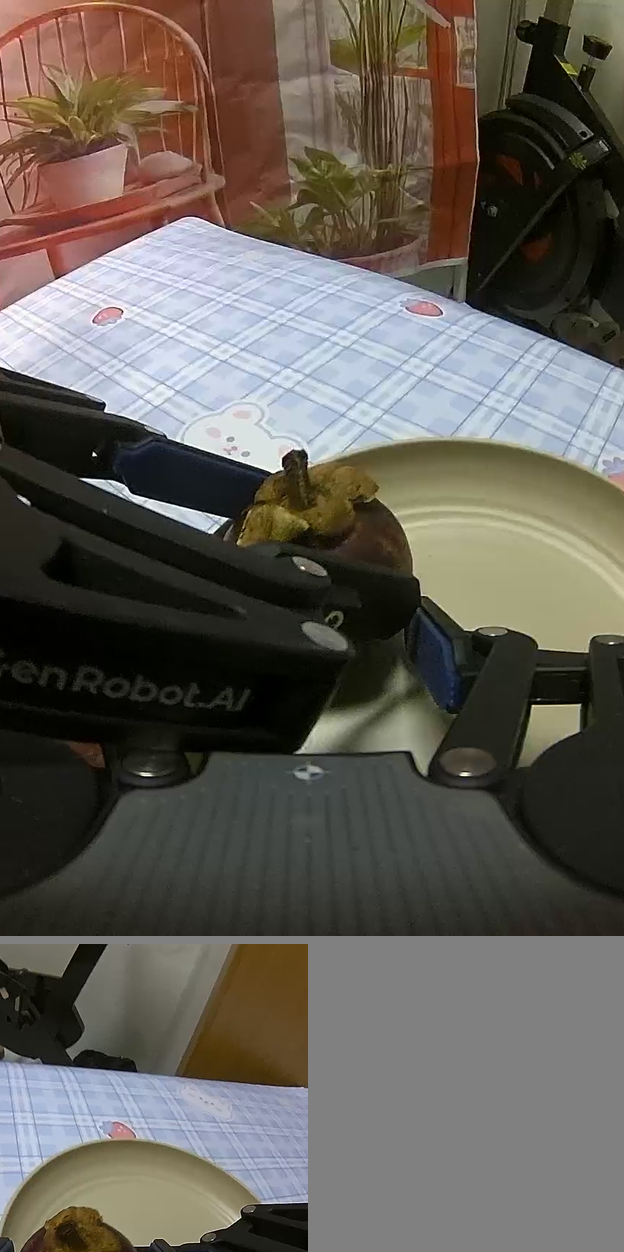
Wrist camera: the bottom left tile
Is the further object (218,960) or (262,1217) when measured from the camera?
(218,960)

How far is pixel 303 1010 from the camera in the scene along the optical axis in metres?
0.541

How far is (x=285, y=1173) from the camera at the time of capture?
32.4 cm

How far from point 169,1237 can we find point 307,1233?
0.096 meters

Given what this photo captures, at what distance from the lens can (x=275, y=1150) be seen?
0.352 meters

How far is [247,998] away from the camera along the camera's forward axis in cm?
54.4

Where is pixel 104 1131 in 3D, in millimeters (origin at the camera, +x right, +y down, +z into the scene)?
(-38, 26, 275)

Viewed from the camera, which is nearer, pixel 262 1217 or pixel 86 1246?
pixel 86 1246

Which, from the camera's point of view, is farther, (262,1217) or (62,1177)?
(62,1177)

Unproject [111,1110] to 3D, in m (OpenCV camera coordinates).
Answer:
(-0.035, 0.010, 0.301)

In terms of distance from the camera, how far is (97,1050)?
1.262 m

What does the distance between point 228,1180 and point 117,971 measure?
101.0 centimetres

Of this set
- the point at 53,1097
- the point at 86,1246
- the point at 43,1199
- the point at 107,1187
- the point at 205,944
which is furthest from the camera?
the point at 205,944

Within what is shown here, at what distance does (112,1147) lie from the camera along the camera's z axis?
0.222 metres

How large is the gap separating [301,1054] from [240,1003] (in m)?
0.137

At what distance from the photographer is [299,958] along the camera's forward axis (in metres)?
0.499

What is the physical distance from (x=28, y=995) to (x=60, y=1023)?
0.114 metres

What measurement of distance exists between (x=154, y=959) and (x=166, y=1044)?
0.304m

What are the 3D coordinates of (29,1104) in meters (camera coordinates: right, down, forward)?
(-0.096, 0.004, 0.270)

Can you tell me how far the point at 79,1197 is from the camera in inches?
7.78

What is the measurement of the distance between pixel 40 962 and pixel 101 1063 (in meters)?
0.400

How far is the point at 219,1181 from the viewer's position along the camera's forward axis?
0.246 metres

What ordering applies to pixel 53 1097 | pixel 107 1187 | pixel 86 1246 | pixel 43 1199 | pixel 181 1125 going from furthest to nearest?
pixel 181 1125 → pixel 53 1097 → pixel 107 1187 → pixel 43 1199 → pixel 86 1246
